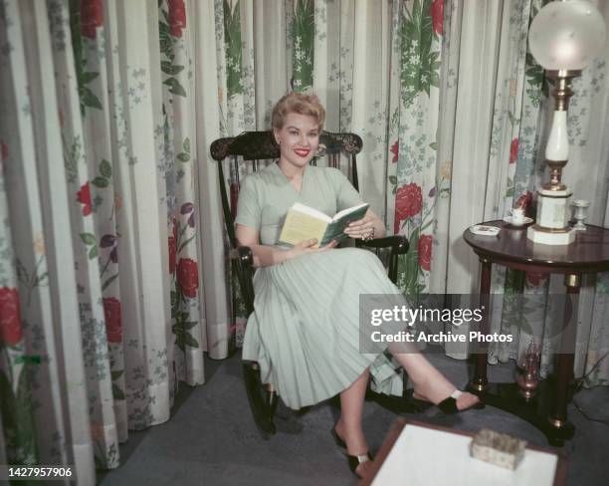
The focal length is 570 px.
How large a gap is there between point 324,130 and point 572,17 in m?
0.95

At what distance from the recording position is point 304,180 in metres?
2.13

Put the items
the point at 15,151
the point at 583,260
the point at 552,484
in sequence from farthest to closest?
1. the point at 583,260
2. the point at 15,151
3. the point at 552,484

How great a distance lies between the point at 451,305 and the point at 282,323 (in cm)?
108

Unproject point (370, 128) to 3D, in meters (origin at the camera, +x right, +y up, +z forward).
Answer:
(0.29, 0.50, 2.50)

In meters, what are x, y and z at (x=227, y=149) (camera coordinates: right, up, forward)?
(-0.29, 0.35, 2.16)

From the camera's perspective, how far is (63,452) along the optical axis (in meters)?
1.61

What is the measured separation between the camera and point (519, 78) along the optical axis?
2191 millimetres

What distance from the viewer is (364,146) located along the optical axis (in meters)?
2.51

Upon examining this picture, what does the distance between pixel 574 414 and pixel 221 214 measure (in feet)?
5.22

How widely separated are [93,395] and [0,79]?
0.95m

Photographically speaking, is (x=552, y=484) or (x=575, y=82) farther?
(x=575, y=82)

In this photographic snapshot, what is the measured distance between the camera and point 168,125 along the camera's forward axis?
6.91 ft

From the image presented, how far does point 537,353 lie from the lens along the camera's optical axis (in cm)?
214

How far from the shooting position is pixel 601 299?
89.0 inches

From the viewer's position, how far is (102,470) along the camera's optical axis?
1.80 m

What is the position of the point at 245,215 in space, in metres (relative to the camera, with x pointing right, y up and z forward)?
(-0.21, 0.10, 2.03)

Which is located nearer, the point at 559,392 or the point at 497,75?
the point at 559,392

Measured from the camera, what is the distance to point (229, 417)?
2.11m

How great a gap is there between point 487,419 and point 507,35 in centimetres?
146

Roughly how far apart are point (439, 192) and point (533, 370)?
83cm

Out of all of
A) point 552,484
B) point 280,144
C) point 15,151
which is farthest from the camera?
point 280,144
